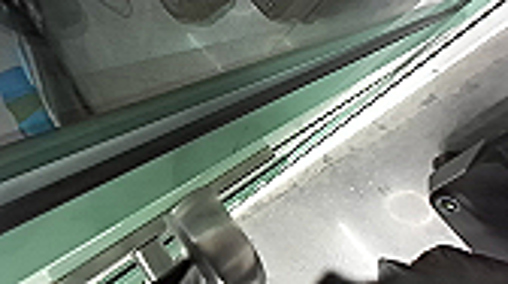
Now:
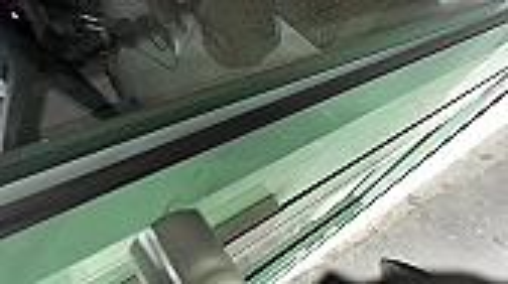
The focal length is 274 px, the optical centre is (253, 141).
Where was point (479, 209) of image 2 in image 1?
[372, 167]
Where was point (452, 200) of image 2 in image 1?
[355, 160]
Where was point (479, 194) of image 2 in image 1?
[373, 155]
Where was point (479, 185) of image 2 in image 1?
[375, 149]
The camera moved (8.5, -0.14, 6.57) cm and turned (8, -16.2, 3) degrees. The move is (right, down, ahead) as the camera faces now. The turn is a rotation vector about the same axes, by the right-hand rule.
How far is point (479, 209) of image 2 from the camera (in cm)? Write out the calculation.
Same point in image 1: (372, 167)
Lens distortion: small
Corrected for the turn = (372, 167) rotated by (-8, 16.2, -3) degrees = (488, 206)
Shift in x = 488 - 479 = 9 px, too small to triangulate
Depth ≈ 95.2 cm
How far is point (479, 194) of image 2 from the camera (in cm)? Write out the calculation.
Same point in image 1: (373, 155)
Lens distortion: small
Corrected for the turn = (373, 155) rotated by (-8, 16.2, -3) degrees = (487, 191)
Shift in x = 487 - 479 = 8 px, too small to triangulate
Depth ≈ 93.5 cm
